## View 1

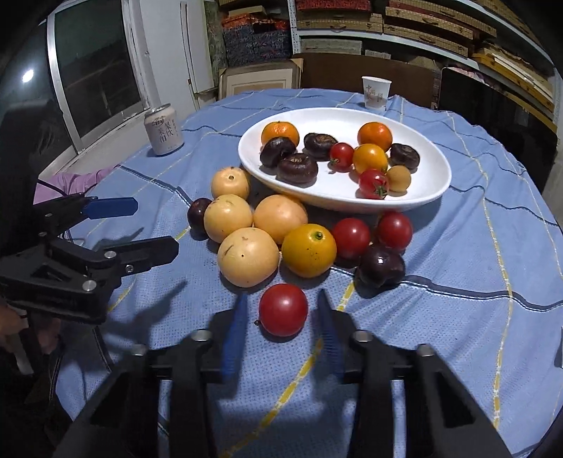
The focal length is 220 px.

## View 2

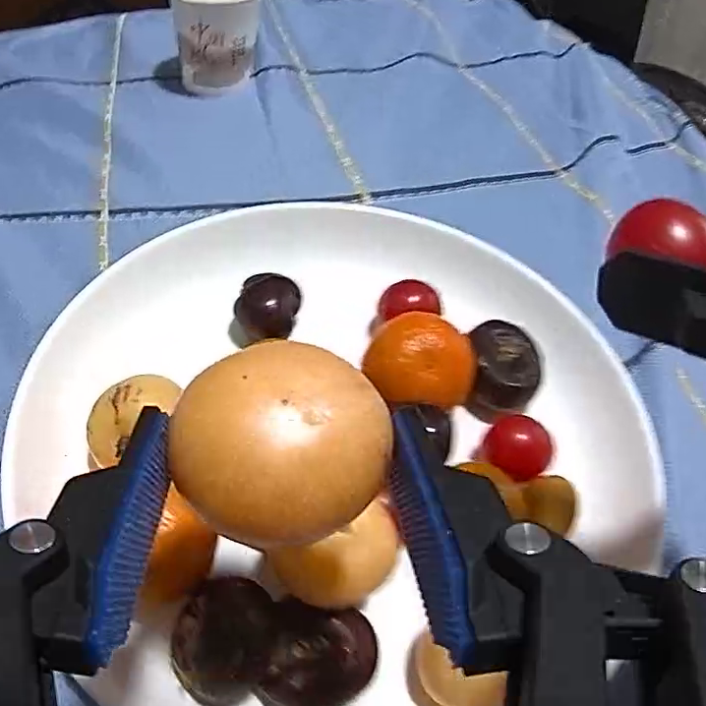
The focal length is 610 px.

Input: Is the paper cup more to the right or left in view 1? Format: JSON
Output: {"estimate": "right"}
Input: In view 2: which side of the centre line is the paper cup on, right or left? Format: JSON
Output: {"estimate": "left"}
